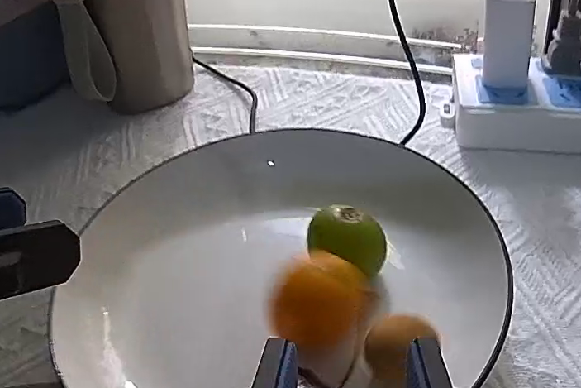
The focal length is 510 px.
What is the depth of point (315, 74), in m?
0.355
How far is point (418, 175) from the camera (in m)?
0.228
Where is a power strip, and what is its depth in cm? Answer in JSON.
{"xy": [540, 100], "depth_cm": 26.8}
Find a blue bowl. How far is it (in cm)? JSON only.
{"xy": [2, 67], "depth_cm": 30.5}
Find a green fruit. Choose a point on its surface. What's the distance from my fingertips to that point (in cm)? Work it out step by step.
Where the fingertips would meet: pixel (354, 358), depth ≈ 12.9 cm
Green fruit: pixel (347, 238), depth ≈ 19.2 cm
Forward = object depth - fingertip depth = 19.2 - 12.9 = 6.3 cm
Right of the fingertips ≈ -0.2 cm
Down from the fingertips ≈ -2.9 cm
Total distance = √(forward² + right² + down²) = √(6.3² + (-0.2)² + (-2.9)²) = 6.9 cm
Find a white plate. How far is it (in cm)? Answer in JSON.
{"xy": [192, 257], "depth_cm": 22.3}
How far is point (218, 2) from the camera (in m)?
1.896
